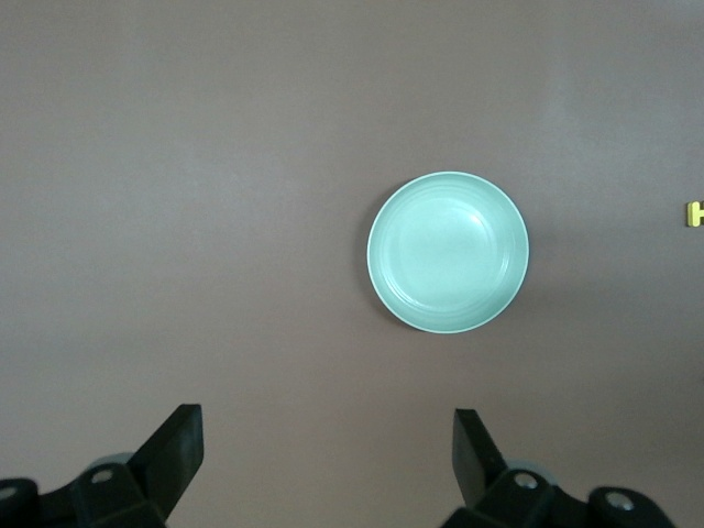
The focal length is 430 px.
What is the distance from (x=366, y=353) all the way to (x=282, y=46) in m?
0.401

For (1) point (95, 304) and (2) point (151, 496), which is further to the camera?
(1) point (95, 304)

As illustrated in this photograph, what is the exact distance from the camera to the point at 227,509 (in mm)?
590

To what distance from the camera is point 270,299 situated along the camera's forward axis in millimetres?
556

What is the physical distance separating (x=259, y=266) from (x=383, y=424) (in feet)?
0.883

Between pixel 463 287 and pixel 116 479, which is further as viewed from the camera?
pixel 463 287

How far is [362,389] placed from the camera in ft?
1.873

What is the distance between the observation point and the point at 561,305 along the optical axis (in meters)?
0.560

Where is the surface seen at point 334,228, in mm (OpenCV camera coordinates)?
(-26, -52, 546)

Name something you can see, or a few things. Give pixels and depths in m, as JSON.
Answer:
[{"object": "green plate", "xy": [449, 252], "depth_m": 0.547}]

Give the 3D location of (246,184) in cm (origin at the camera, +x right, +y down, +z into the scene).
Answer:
(-13.7, -10.6, 53.7)

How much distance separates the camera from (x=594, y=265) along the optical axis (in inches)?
21.84

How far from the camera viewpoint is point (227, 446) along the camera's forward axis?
0.579 m

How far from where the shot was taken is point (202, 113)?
1.728 feet

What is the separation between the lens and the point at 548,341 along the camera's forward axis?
1.857 feet

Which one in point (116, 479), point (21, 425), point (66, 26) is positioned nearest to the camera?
point (116, 479)

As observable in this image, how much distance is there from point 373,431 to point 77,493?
51.6cm

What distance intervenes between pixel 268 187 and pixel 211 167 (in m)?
0.076
